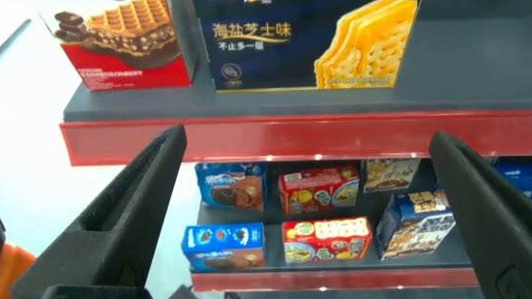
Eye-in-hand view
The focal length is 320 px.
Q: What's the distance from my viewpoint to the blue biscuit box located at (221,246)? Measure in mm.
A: 497
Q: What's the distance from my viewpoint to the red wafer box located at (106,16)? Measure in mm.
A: 227
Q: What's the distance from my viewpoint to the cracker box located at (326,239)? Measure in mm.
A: 523
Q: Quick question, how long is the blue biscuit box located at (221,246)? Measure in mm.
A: 128
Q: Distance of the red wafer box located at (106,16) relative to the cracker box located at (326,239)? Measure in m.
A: 0.427
